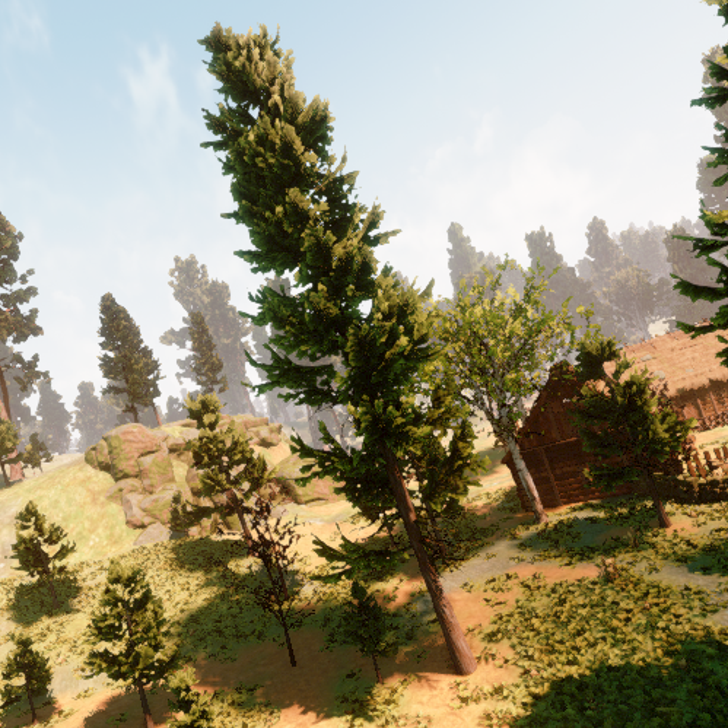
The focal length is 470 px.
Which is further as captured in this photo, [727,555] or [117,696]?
[117,696]

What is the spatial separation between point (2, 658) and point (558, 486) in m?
31.3

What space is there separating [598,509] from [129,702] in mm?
24217

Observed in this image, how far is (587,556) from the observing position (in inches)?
783

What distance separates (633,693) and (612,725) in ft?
4.02

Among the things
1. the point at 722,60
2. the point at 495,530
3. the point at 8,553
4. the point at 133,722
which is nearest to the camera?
the point at 722,60

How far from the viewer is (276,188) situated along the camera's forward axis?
1647 cm

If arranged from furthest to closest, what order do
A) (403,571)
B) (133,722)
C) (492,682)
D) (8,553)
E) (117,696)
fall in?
(8,553), (403,571), (117,696), (133,722), (492,682)

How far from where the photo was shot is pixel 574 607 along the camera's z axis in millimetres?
16677

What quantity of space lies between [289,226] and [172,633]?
2088cm

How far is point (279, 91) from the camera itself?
56.9 feet

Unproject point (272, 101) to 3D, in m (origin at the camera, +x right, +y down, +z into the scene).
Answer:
(-3.32, -9.24, 17.28)

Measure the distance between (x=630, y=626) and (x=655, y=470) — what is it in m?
13.6

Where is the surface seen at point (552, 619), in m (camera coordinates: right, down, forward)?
(6.76, 9.24, 16.48)

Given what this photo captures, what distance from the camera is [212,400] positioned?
30501 mm

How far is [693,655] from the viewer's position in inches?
503

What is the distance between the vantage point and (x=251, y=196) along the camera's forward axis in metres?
16.1

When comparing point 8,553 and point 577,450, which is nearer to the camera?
point 577,450

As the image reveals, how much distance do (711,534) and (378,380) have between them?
1484 centimetres

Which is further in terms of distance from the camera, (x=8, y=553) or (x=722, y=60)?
(x=8, y=553)

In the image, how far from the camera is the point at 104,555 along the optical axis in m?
34.2

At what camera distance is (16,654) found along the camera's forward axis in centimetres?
1715

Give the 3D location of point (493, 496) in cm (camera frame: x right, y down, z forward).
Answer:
(974, 1012, 3513)
